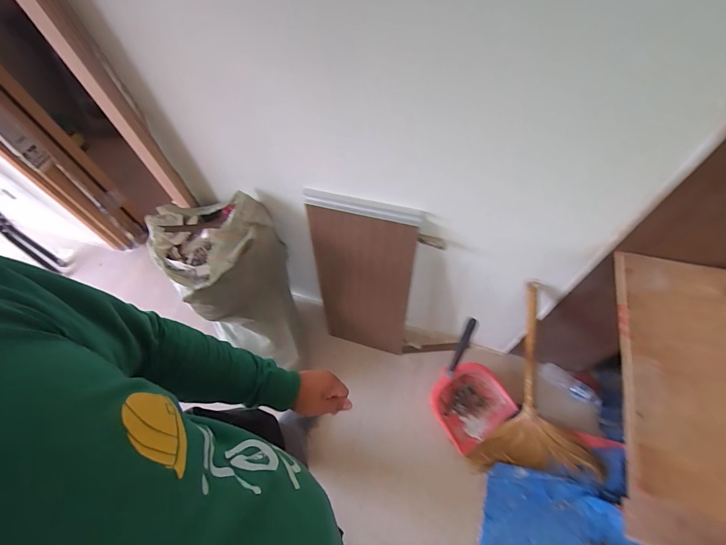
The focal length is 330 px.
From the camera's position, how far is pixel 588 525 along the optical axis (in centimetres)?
105.6

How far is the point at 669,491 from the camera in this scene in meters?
0.502

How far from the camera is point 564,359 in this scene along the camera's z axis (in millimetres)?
1219

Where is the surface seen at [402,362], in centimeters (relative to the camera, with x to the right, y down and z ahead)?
(16.2, 37.3, 138.2)

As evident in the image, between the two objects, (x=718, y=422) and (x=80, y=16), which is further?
(x=80, y=16)

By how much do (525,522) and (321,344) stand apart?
3.104 ft

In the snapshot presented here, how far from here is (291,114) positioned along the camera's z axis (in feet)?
2.217

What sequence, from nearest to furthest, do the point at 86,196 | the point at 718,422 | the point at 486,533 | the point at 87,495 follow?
the point at 87,495 < the point at 718,422 < the point at 486,533 < the point at 86,196

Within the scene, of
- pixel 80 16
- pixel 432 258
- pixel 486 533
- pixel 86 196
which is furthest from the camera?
pixel 86 196

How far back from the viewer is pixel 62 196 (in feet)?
4.701

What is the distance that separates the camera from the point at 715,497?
19.47 inches

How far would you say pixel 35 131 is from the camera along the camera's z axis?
4.135 feet

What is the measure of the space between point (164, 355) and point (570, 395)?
4.422 ft

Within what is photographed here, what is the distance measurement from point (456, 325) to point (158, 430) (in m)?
1.158

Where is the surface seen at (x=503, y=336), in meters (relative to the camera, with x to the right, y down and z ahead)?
(0.521, 0.236, 1.240)

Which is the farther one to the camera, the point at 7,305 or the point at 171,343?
the point at 171,343

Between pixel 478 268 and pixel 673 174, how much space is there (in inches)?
18.12

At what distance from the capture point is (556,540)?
105.1 centimetres

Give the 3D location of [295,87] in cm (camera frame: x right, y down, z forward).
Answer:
(-11.8, -32.1, 58.1)

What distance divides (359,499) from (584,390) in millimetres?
896

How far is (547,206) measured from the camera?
733 mm

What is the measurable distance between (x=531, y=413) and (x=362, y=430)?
0.610 metres

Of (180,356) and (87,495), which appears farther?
(180,356)
